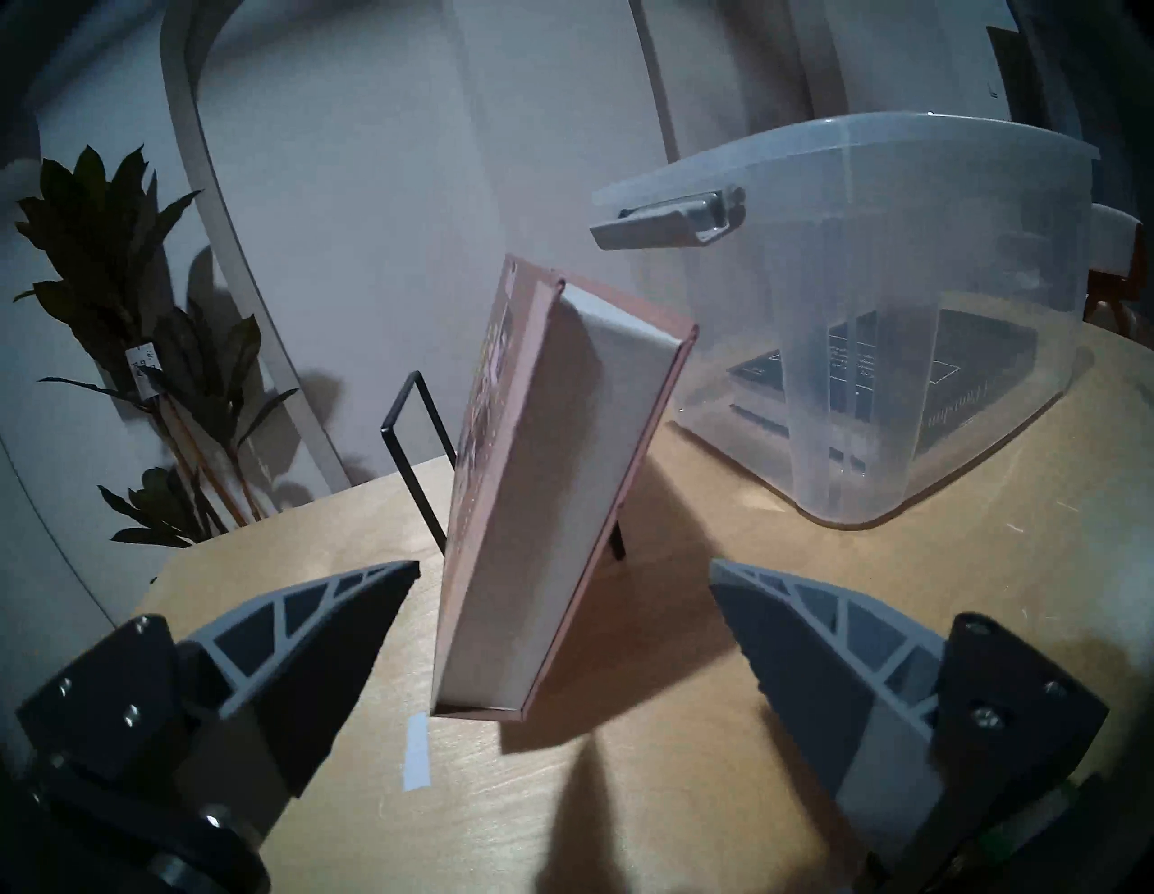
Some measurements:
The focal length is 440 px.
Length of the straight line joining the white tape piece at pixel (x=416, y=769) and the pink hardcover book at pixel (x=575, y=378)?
~213 mm.
